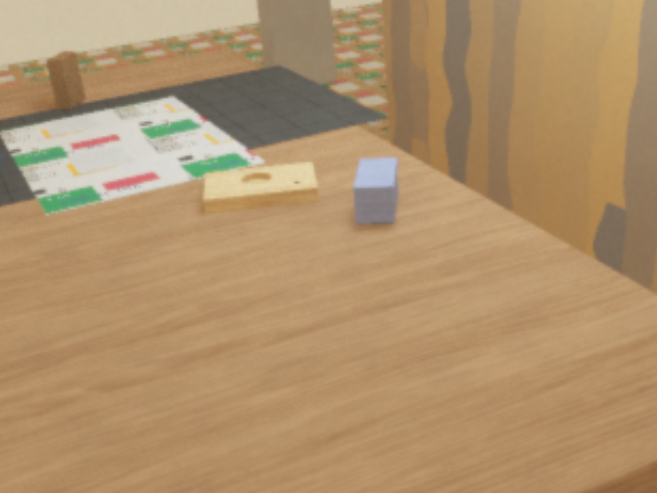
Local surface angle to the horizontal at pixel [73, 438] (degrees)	0
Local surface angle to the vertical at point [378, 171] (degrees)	90
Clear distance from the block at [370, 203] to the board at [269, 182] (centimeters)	3.6
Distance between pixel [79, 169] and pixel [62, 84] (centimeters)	23.8
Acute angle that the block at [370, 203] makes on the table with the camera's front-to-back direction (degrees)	9
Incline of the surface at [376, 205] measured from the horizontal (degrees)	90
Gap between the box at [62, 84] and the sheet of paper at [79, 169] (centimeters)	3.4
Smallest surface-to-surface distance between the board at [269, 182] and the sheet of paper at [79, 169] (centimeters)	2.5
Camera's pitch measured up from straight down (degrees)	65
